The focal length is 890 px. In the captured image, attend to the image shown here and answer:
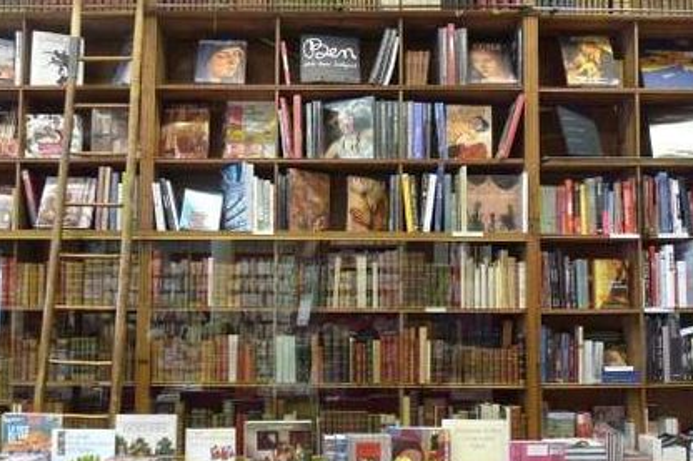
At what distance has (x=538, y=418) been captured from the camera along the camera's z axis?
180 inches

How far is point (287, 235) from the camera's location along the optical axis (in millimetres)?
4599

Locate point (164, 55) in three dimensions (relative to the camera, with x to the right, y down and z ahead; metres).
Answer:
(-1.02, -0.98, 4.93)

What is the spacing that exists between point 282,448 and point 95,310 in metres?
1.71

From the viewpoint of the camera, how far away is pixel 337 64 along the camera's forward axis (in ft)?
15.9

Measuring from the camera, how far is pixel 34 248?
186 inches

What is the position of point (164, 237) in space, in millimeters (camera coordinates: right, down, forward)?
(-948, 35, 4577)

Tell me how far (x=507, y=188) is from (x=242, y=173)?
142cm

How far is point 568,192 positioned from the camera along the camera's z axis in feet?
15.7

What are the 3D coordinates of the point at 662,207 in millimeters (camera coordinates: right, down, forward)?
(1688, -125, 4787)

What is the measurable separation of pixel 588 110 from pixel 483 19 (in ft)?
2.75

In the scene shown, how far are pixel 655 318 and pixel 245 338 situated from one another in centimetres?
216

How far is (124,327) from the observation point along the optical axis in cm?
448

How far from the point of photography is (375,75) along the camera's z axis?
4798 mm

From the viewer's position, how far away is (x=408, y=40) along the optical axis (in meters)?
5.03

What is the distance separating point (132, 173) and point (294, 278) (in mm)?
1003

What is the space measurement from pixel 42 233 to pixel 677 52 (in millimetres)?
3640

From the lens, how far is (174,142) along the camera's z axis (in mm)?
4847
